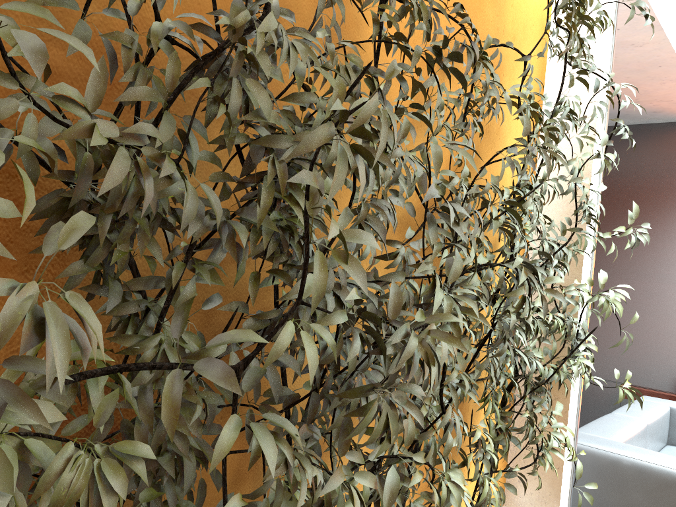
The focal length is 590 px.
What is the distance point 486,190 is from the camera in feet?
4.26

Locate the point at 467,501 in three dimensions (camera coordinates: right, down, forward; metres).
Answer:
(0.34, 0.65, 1.53)

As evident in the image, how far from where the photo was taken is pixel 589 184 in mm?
2382

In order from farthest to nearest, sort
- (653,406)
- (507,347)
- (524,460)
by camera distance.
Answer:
(653,406) → (524,460) → (507,347)

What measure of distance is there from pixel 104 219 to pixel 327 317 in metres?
0.36

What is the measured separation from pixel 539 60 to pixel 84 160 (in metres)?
2.42

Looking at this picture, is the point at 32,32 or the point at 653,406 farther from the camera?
the point at 653,406

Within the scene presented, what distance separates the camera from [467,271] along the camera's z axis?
1.43 m

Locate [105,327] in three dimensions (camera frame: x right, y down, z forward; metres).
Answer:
(-0.44, 0.14, 1.12)

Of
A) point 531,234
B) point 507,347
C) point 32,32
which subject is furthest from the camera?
point 531,234

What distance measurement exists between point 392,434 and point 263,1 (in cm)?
73

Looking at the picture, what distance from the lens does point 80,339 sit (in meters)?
0.58

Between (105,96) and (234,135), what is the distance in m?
0.28

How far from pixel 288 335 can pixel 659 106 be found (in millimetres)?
5079

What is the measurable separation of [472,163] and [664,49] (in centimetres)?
346

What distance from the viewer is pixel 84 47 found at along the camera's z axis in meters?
0.63

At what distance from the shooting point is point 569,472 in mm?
2627

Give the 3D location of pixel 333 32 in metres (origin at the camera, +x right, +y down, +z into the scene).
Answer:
(-0.01, -0.59, 1.57)

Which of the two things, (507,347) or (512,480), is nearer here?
(507,347)

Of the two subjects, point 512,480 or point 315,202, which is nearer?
point 315,202

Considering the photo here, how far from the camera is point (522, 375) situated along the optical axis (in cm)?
224

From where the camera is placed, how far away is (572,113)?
7.10 feet

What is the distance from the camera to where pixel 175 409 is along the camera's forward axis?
0.66 meters
